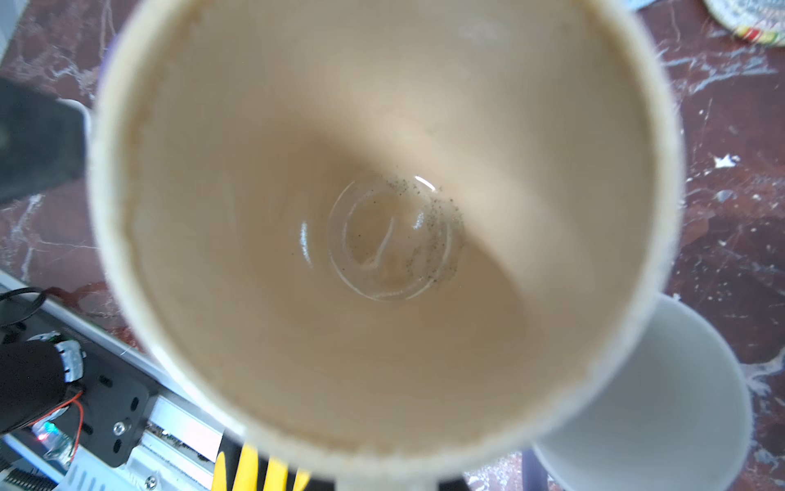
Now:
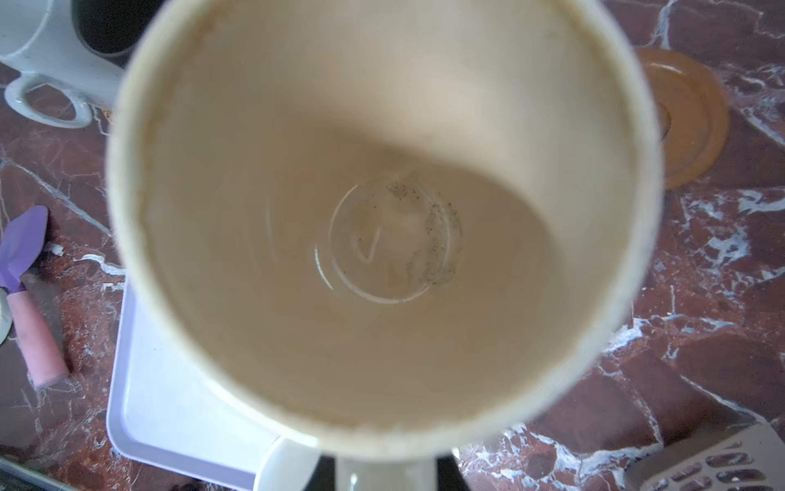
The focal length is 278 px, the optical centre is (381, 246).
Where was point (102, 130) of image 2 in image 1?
out of view
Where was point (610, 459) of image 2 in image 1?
out of view
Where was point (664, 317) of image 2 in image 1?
out of view
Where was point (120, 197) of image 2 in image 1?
moved
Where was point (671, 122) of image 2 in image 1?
out of view
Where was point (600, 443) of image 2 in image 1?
out of view
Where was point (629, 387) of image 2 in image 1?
out of view
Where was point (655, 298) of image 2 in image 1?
out of view
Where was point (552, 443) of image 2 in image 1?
out of view
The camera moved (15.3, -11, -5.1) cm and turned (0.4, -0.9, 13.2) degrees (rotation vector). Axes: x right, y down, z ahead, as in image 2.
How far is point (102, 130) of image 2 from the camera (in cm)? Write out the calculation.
In image 1: out of view, so can't triangulate
Depth by eye ≈ 33.6 cm
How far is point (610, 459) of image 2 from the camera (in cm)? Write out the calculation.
In image 1: out of view, so can't triangulate
Depth by eye ≈ 21.5 cm
